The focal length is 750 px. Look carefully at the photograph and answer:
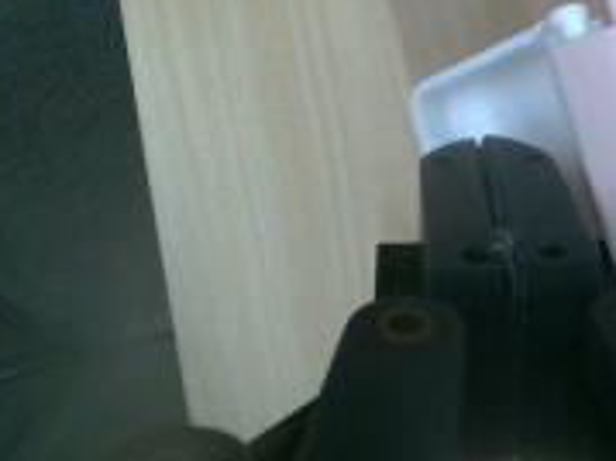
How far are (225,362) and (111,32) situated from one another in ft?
0.552

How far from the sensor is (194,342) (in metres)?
0.234

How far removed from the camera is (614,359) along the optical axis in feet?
0.214

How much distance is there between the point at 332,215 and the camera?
0.734 feet

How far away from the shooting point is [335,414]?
0.063 metres

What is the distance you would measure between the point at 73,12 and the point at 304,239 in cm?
18.0

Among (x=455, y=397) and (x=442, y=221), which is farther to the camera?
(x=442, y=221)

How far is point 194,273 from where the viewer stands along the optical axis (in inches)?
9.26

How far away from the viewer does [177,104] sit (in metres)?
0.240

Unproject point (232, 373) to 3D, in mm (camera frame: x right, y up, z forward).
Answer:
(-21, -41, 230)

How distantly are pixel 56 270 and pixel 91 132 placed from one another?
0.202ft

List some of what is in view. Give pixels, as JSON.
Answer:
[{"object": "white latch", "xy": [490, 98]}]

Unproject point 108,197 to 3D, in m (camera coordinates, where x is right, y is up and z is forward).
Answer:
(-0.082, 0.015, 0.330)

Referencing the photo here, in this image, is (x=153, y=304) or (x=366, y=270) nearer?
(x=366, y=270)

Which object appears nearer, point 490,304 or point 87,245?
point 490,304

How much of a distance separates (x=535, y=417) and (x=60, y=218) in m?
0.284

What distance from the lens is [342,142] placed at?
8.81 inches

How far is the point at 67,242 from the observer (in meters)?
0.336
